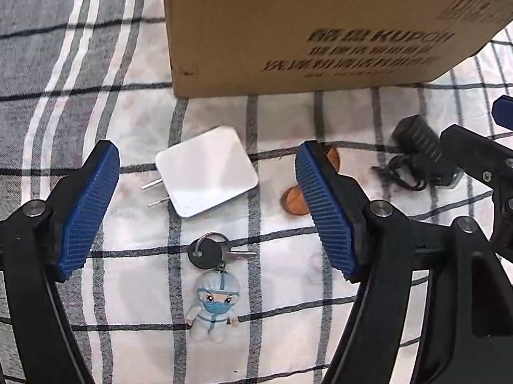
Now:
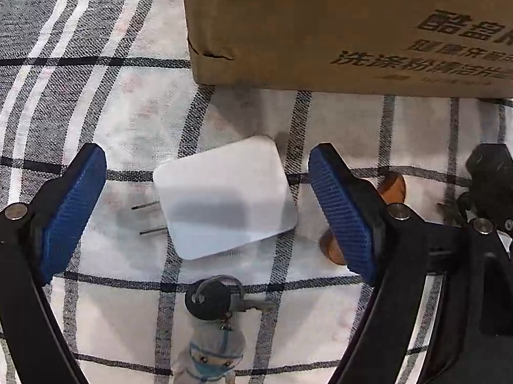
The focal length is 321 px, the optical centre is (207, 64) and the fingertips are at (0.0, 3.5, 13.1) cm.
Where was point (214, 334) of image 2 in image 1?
[214, 276]
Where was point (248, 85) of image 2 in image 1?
[211, 95]
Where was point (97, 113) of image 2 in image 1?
[105, 126]
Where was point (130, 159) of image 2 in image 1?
[134, 156]
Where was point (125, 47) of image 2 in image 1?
[121, 77]
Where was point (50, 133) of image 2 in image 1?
[70, 146]
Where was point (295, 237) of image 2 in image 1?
[261, 199]
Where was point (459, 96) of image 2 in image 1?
[378, 85]
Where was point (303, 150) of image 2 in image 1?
[257, 136]
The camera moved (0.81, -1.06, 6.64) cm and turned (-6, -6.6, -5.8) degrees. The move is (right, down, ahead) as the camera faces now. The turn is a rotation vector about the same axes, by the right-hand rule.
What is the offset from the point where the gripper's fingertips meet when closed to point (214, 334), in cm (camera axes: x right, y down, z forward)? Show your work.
In image 1: (214, 276)
Lens distortion: too large to triangulate
Estimated depth ≈ 11.9 cm
Right of the camera ≈ 0.4 cm
Down from the camera ≈ 13.7 cm
Offset = (right, down, depth) − fingertips = (0.4, 13.7, 11.9) − (0.0, 3.5, 13.1) = (0.4, 10.2, -1.2) cm
Would the fingertips close on that exact spot? no
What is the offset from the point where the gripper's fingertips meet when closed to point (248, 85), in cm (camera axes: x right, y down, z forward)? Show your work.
In image 1: (211, 95)
Lens distortion: small
Corrected for the turn = (211, 95) rotated by (6, 6.6, 5.8) degrees = (247, 64)
Disparity in y = 64 − 85 = -21 px
Pixels from centre = 64 − 64 = 0 px
Depth = (focal length × move down − pixels from centre × move ahead) / disparity = (321 × (-1.06) − 0 × 6.64) / (-21) = (-340.26 − 0) / (-21) = -340.26 / (-21) = 16.2 cm
Right of the camera = (x − centre x) × depth / focal length = (248 − 207) × 16.2 / 321 = 2.1 cm
Down from the camera = (y − centre y) × depth / focal length = (85 − 64) × 16.2 / 321 = 1.1 cm
Offset = (right, down, depth) − fingertips = (2.1, 1.1, 16.2) − (0.0, 3.5, 13.1) = (2.1, -2.4, 3.1) cm
Would the fingertips close on that exact spot? no
